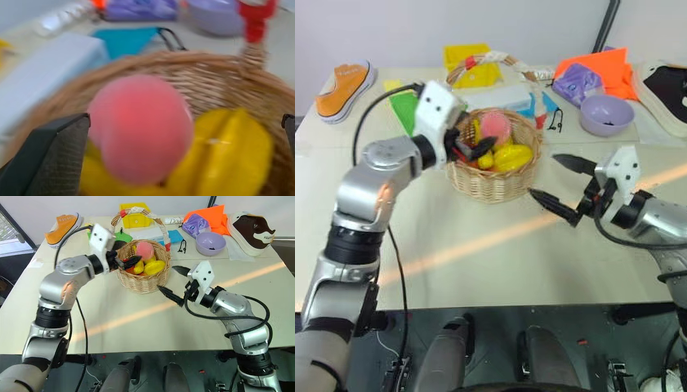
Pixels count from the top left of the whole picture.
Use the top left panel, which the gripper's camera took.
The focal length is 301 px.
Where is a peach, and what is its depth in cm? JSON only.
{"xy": [139, 129], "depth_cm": 17.1}
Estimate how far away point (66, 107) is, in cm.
22.5
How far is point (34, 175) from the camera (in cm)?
6.2
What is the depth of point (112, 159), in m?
0.18
